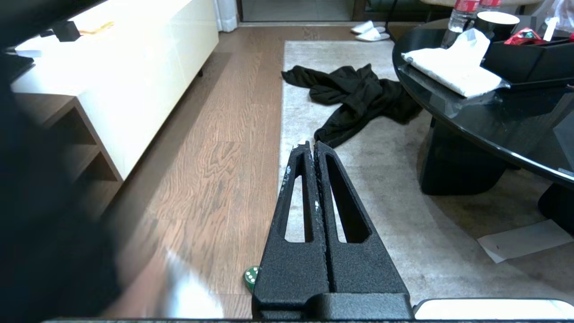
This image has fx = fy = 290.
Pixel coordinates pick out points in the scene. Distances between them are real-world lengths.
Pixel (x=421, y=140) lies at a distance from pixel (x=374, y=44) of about 1.070 m.
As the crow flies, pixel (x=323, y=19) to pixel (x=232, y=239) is 2.156 m.
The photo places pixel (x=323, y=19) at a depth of 2.413 m.
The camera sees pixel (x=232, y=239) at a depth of 0.864 m.
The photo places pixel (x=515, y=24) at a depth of 0.668 m.
